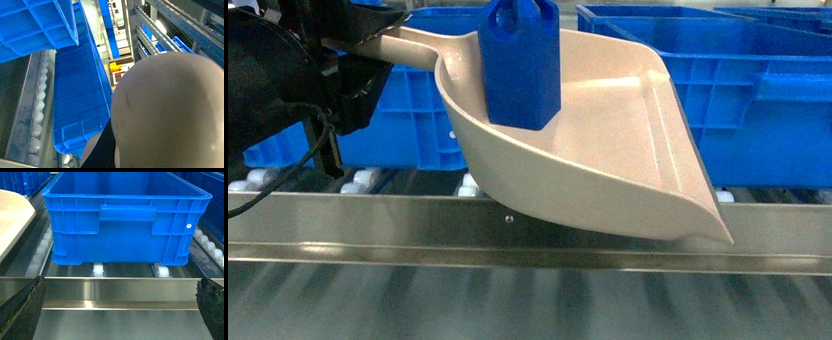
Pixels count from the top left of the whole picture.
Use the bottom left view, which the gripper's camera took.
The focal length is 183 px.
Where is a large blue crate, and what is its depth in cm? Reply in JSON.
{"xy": [125, 213], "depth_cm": 33.6}
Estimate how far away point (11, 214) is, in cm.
29.0
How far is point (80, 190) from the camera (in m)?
0.750
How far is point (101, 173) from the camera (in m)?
0.718
